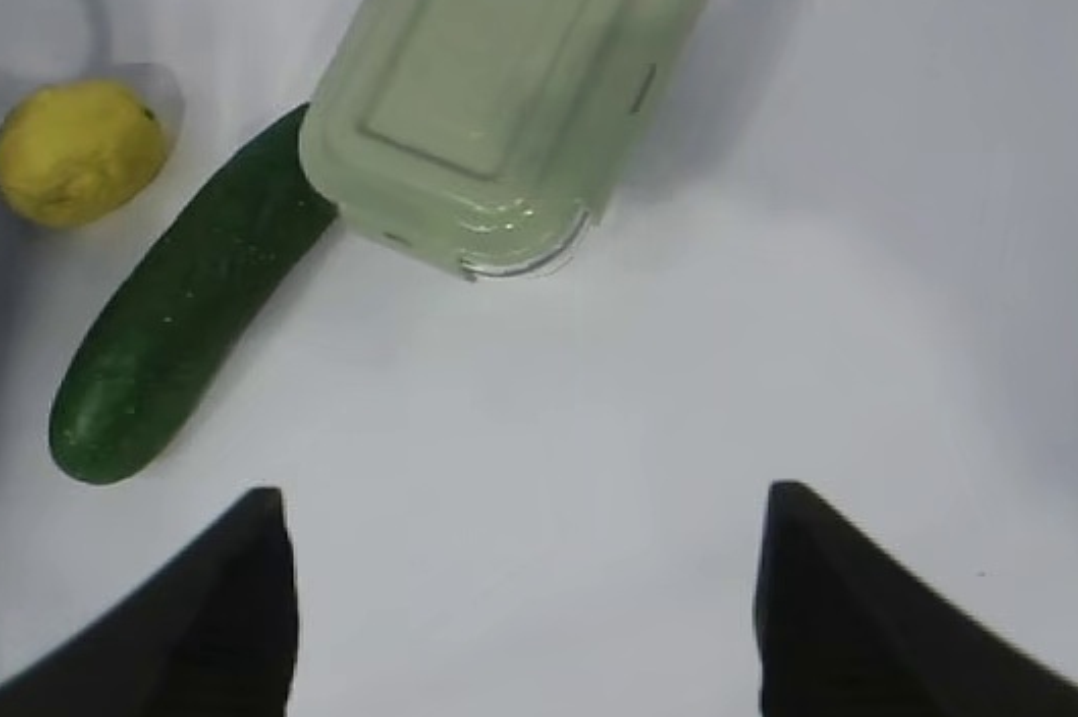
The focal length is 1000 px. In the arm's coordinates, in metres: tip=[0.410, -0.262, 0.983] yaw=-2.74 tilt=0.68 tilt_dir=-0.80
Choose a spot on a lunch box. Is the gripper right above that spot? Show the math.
Lunch box: at (506, 68)
Where the gripper would land: (693, 544)
Error right in the picture: about -0.047 m
Error up in the picture: about 0.146 m
Picture right, in the arm's axes = (cos(yaw), sin(yaw)) = (cos(-2.74), sin(-2.74)) = (-0.920, -0.391)
Picture up, in the arm's axes = (-sin(yaw), cos(yaw)) = (0.391, -0.920)
Move = error right * picture right + error up * picture up = -0.047 * (-0.920, -0.391) + 0.146 * (0.391, -0.920) = (0.100, -0.116) m
Goal = tip + move = (0.410, -0.262) + (0.100, -0.116) = (0.510, -0.378) m
Length of the move = sqrt(0.100^2 + (-0.116)^2) = 0.153 m
Lined up (within 0.02 m)? 0.153 >= 0.02, so no
